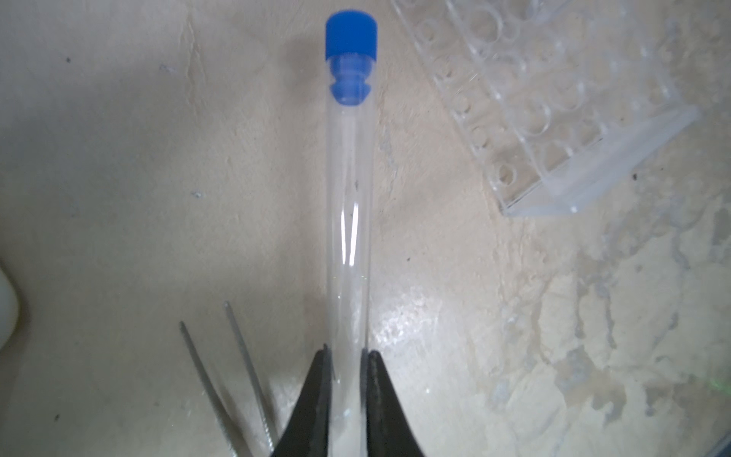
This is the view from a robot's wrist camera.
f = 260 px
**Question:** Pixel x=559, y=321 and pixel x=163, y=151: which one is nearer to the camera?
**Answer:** Pixel x=163, y=151

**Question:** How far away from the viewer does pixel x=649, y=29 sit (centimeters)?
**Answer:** 14.9 centimetres

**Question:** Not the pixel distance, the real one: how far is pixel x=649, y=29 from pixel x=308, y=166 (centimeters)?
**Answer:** 21.2 centimetres

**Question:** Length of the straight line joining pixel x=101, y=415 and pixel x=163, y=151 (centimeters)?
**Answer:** 10.8 centimetres

